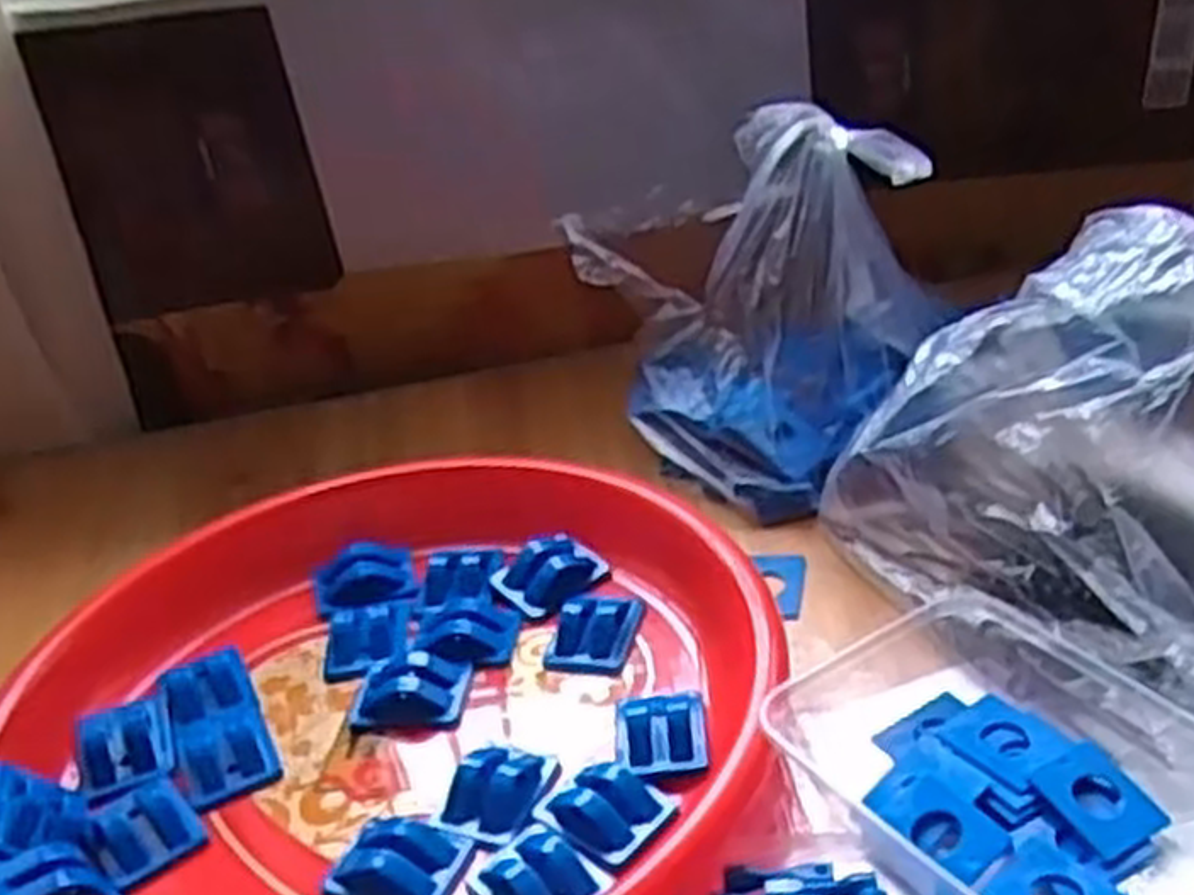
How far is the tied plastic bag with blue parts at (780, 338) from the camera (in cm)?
63.9
